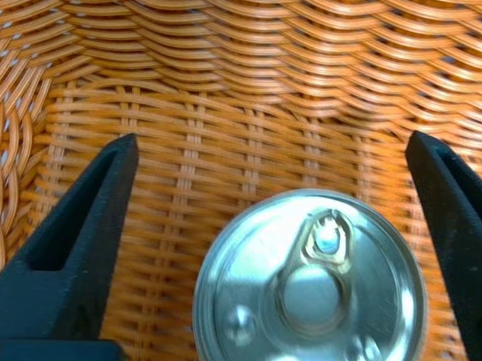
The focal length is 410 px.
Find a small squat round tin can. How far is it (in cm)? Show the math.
Pixel: (311, 306)
Endpoints: (197, 283), (423, 286)
Span in the image = √((423 − 197)² + (286 − 283)²) = 226 px
Real span ≈ 6.8 cm
Depth = focal length × real span / span in the image = 410 × 6.8 / 226 = 12.3 cm
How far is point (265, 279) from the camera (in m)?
0.121
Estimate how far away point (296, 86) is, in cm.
14.6
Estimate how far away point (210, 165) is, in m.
0.156
